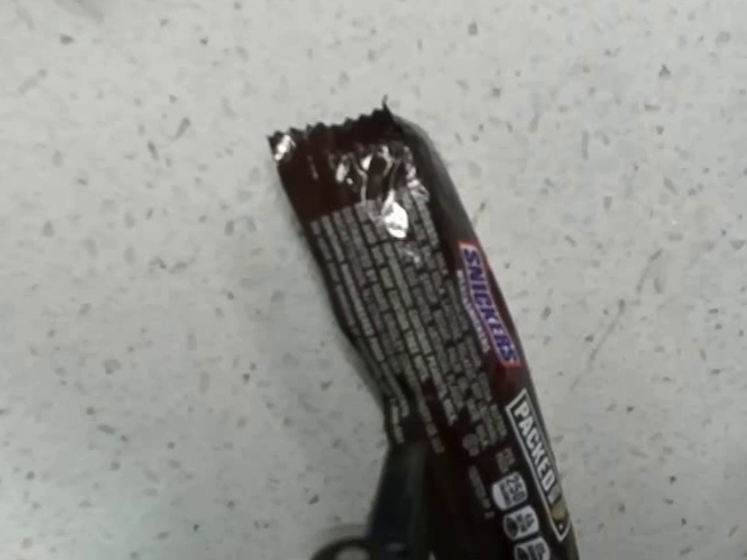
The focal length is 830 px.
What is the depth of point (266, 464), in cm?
21.5
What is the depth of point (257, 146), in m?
0.193
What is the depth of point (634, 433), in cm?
21.6
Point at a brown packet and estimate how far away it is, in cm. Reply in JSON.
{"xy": [394, 246], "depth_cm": 17.3}
